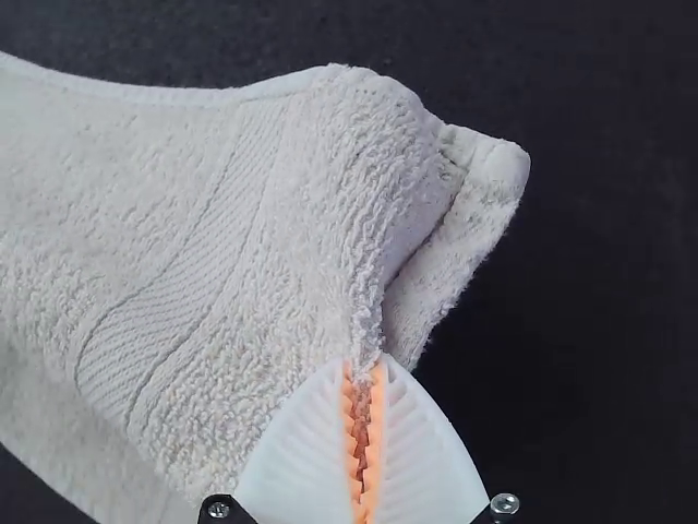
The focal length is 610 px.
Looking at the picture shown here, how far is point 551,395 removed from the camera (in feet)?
0.577

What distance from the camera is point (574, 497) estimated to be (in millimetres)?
168

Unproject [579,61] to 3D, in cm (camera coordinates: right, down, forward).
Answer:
(8.0, -7.7, 19.0)

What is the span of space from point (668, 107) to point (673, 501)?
137mm

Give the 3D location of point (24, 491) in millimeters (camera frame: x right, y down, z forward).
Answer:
(-154, 100, 219)

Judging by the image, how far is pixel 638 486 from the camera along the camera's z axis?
0.163 meters

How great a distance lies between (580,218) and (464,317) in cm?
5.0

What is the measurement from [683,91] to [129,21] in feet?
0.810

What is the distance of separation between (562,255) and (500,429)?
58 mm

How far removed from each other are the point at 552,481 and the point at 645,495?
0.034 m

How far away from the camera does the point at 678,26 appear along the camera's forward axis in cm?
18.2

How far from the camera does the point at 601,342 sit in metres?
0.174

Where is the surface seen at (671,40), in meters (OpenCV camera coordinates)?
(0.120, -0.090, 0.182)

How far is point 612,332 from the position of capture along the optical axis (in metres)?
0.174

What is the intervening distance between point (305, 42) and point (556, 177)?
10.9 cm

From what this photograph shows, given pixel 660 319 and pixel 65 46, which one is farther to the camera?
pixel 65 46

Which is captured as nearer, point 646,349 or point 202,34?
point 646,349

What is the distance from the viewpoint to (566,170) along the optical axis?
186mm

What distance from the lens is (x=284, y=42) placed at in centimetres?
22.1

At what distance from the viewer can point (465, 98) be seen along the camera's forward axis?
19.8 cm
